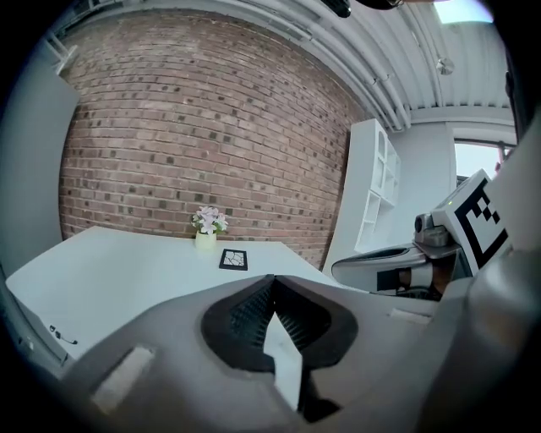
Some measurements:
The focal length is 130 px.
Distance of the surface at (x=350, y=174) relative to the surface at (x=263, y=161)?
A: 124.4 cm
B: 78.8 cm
B

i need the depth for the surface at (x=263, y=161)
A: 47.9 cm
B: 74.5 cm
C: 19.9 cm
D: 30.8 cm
B

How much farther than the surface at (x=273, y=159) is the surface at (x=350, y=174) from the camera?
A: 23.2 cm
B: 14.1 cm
A

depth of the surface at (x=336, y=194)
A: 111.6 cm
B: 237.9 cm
A

